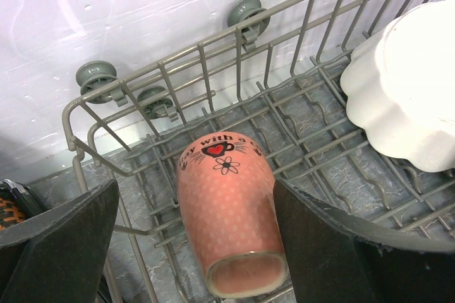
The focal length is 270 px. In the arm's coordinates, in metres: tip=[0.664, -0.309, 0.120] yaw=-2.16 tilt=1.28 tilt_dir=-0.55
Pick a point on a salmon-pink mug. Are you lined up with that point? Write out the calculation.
Salmon-pink mug: pixel (225, 176)
Spot straight below the gripper: (196, 186)
Gap right in the picture ≈ 0.016 m
Gap up in the picture ≈ 0.005 m
Picture right, in the arm's axes = (cos(yaw), sin(yaw)) = (cos(-2.16), sin(-2.16)) = (-0.556, -0.831)
Picture up, in the arm's axes = (-sin(yaw), cos(yaw)) = (0.831, -0.556)
Move = gap right × picture right + gap up × picture up = 0.016 × (-0.556, -0.831) + 0.005 × (0.831, -0.556) = (-0.005, -0.016) m
Goal = tip + move = (0.664, -0.309) + (-0.005, -0.016) = (0.659, -0.325) m
Length of the move = √((-0.005)² + (-0.016)²) = 0.017 m
Lined up (within 0.02 m)? 0.017 < 0.02, so yes
